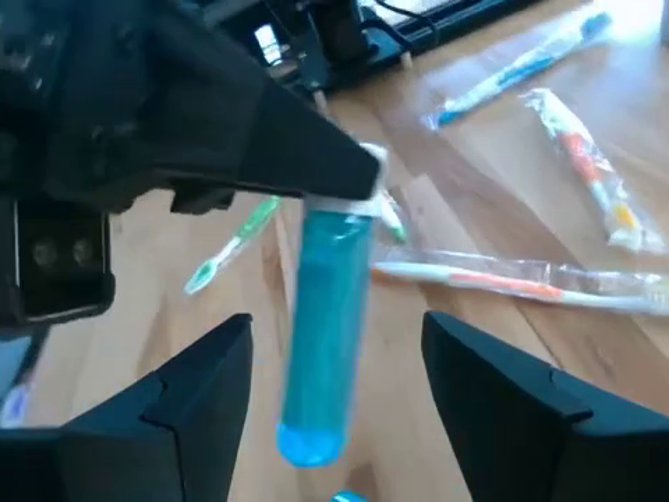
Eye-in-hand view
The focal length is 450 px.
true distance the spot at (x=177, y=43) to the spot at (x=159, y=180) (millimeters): 34
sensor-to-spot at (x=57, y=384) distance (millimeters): 338
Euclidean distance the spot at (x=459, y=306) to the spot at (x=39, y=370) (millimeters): 337
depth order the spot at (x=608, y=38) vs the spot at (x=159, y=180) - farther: spot at (x=608, y=38)
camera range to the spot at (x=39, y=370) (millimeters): 357
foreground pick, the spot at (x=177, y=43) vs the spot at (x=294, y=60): spot at (x=177, y=43)
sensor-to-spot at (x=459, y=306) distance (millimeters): 273
